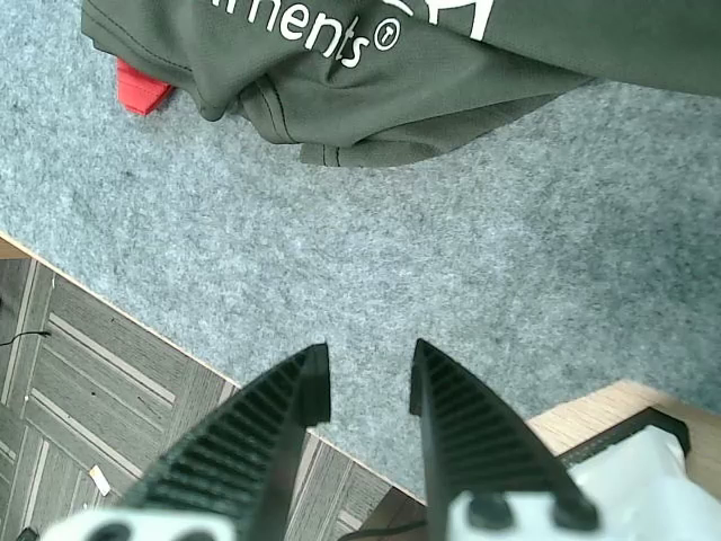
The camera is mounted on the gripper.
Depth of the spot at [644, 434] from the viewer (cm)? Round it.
19 cm
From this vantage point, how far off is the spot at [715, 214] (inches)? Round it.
7 in
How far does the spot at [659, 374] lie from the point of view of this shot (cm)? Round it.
19 cm
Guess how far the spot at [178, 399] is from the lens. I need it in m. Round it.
1.09 m
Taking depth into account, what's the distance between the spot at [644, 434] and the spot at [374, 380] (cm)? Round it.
11 cm
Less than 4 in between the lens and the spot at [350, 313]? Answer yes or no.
no
